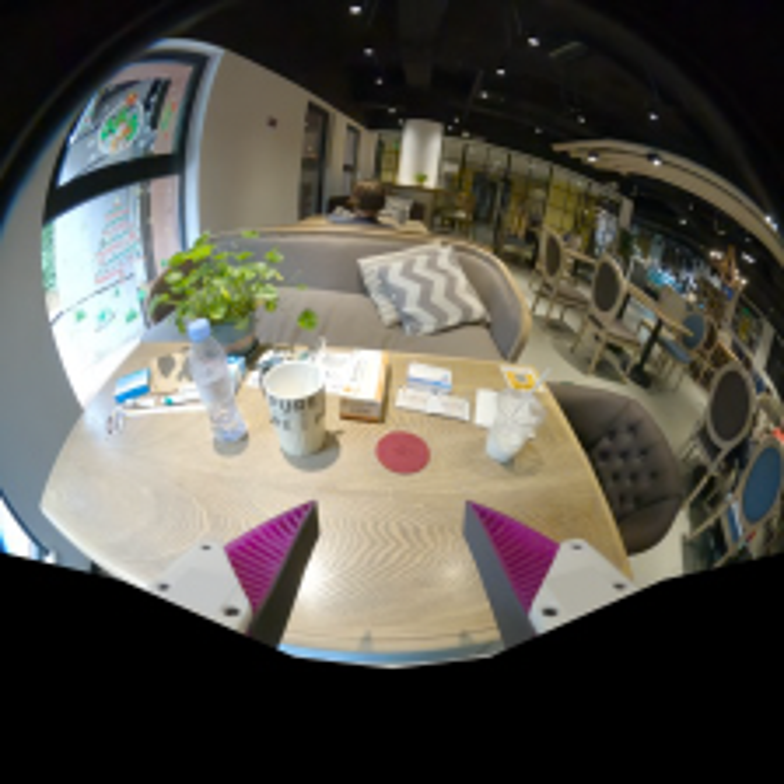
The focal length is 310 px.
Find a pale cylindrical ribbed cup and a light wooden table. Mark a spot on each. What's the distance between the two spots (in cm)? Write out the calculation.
Pale cylindrical ribbed cup: at (295, 407), depth ≈ 40.2 cm
Light wooden table: at (404, 526), depth ≈ 40.0 cm
Gap across the image ≈ 22.4 cm
Depth gap = 40.2 - 40.0 = 0.2 cm
Distance = sqrt(gap across the image^2 + depth gap^2) = sqrt(22.4^2 + 0.2^2) = 22.4 cm
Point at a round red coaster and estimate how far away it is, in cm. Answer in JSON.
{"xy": [404, 453], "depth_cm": 50.9}
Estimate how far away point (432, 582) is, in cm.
33.6
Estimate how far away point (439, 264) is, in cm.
134.2
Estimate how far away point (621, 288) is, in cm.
170.2
